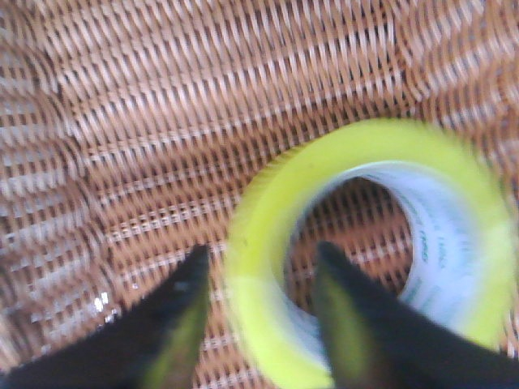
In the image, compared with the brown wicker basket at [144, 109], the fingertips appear lower.
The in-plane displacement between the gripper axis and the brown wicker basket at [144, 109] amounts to 55 millimetres to the left and 34 millimetres up.
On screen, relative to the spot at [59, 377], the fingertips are higher.
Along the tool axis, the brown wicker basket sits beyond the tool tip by 101 millimetres.
